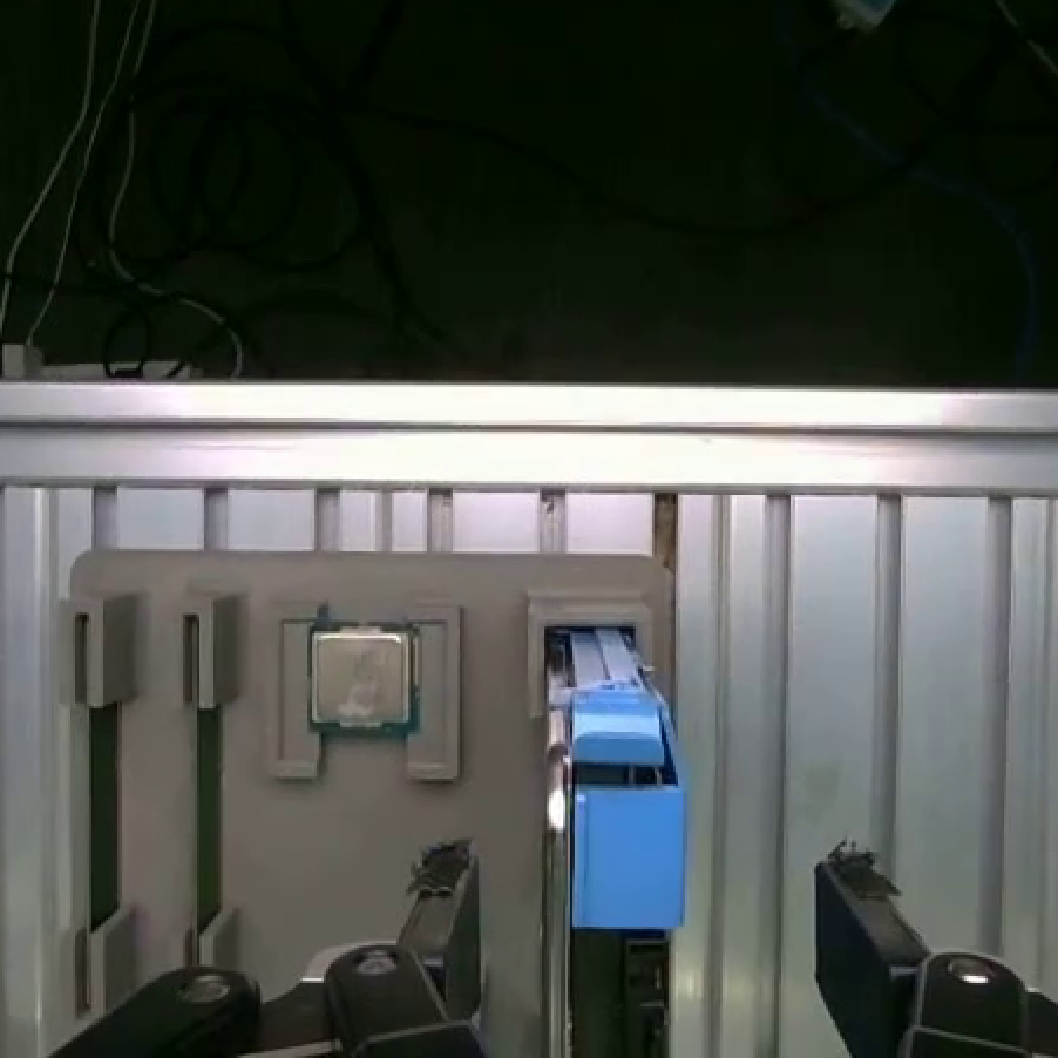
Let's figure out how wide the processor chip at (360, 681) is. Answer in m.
Approximately 0.035m
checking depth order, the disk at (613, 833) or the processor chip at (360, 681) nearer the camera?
The disk
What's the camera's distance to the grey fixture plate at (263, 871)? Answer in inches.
Approximately 12.6in
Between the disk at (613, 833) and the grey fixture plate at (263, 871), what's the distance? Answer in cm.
Approximately 20.0cm
